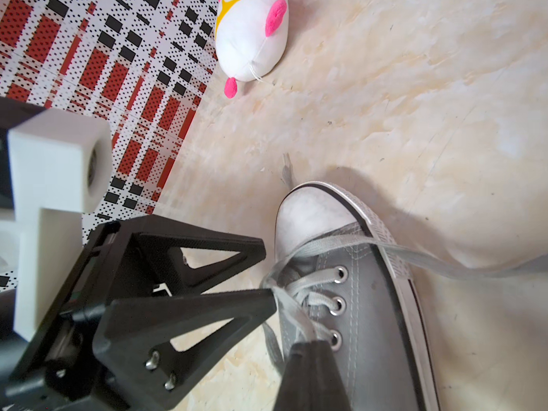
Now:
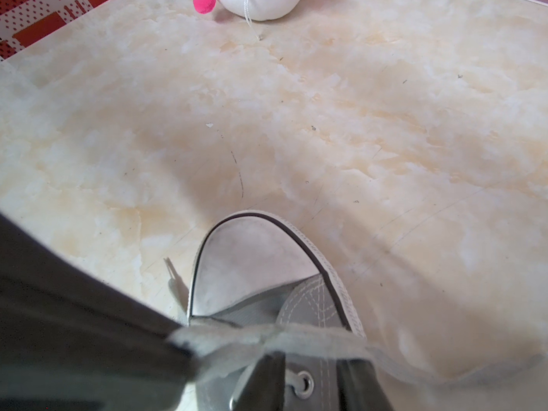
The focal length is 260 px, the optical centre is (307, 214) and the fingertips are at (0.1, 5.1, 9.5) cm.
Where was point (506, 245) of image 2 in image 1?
out of view
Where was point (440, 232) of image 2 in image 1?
[471, 139]
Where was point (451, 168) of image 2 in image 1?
[463, 72]
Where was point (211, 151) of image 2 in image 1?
[269, 187]
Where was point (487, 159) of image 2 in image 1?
[501, 35]
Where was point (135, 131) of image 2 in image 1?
[225, 202]
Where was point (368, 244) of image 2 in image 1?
[403, 190]
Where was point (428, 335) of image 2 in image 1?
[490, 242]
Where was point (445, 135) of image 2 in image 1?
[446, 45]
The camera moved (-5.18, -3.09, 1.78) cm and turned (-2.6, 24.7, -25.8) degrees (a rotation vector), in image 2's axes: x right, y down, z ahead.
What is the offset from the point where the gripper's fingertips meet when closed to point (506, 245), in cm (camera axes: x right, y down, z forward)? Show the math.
Same point in image 1: out of view, so can't triangulate
Depth by eye ~ 16.7 cm
Right of the camera = (x - centre x) * depth / focal length = (506 - 307) * 16.7 / 260 = 12.8 cm
Down from the camera = (y - centre y) * depth / focal length = (245 - 214) * 16.7 / 260 = 2.0 cm
Offset = (right, down, depth) - fingertips = (12.8, 2.0, 16.7) - (0.1, 5.1, 9.5) = (12.7, -3.1, 7.2) cm
Between the fingers? no
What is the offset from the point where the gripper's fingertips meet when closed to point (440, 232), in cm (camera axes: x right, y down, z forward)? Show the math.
Same point in image 1: (471, 139)
Lens distortion: small
Without the rotation = (471, 139) rotated by (2.6, -24.7, 25.8) degrees = (360, 184)
Shift in x = 360 - 440 = -80 px
Pixels from centre = 360 - 307 = 53 px
Depth = (focal length * move right - pixels from centre * move ahead) / shift = (260 * (-5.18) - 53 * 1.78) / (-80) = (-1346.8 - 94.34) / (-80) = -1441.14 / (-80) = 18.0 cm
Right of the camera = (x - centre x) * depth / focal length = (440 - 307) * 18.0 / 260 = 9.2 cm
Down from the camera = (y - centre y) * depth / focal length = (232 - 214) * 18.0 / 260 = 1.2 cm
Offset = (right, down, depth) - fingertips = (9.2, 1.2, 18.0) - (0.1, 5.1, 9.5) = (9.1, -3.9, 8.5) cm
Between the fingers? no
